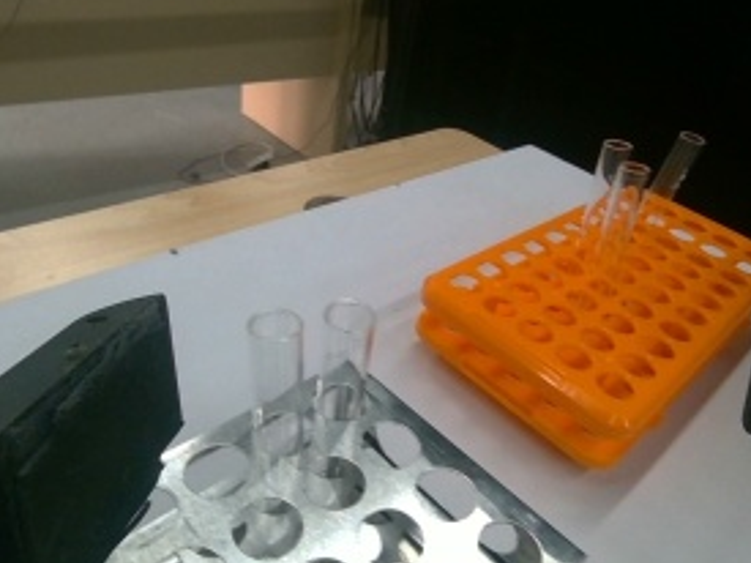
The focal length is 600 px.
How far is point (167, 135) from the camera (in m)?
2.030
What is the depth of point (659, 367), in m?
0.281
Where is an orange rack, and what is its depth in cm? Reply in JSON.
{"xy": [580, 340], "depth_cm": 28.7}
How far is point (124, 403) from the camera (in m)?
0.077
